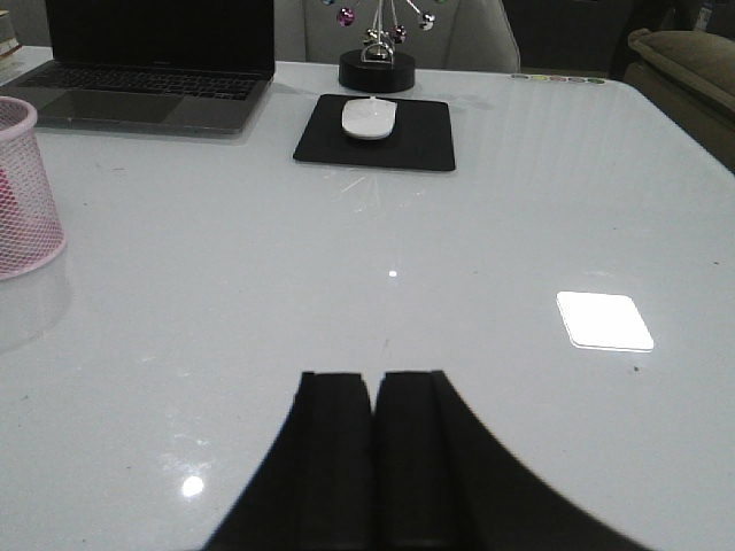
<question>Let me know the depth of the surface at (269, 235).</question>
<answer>44.8 cm</answer>
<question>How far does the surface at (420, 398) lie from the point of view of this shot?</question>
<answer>10.4 cm</answer>
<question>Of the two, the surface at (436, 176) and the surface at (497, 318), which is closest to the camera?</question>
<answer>The surface at (497, 318)</answer>
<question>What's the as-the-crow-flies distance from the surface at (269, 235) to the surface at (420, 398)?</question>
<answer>35.7 cm</answer>
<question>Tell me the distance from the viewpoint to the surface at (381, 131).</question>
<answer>59.3 cm</answer>
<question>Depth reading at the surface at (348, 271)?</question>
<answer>41.3 cm</answer>
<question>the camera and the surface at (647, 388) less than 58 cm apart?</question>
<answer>Yes</answer>
